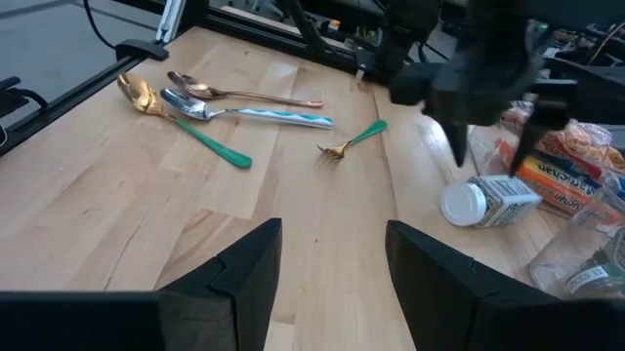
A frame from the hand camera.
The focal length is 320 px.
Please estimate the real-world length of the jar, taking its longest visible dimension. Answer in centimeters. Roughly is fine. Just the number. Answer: 10
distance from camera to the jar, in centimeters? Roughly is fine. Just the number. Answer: 29
